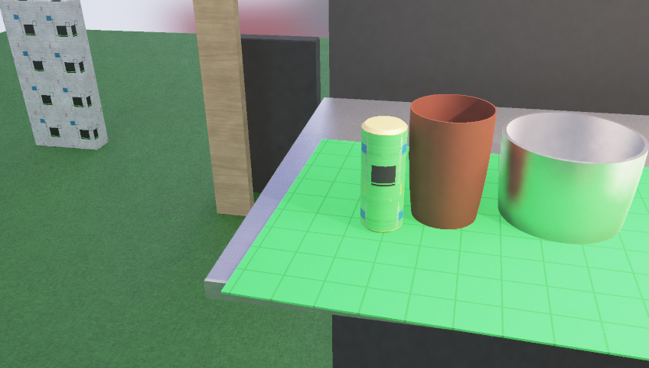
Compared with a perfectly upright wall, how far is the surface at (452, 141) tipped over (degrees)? Roughly 1°
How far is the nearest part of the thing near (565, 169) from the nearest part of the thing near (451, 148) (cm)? Roughly 1.6 centimeters
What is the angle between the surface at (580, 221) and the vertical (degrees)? Roughly 5°
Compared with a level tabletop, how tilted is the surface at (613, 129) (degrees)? Roughly 89°
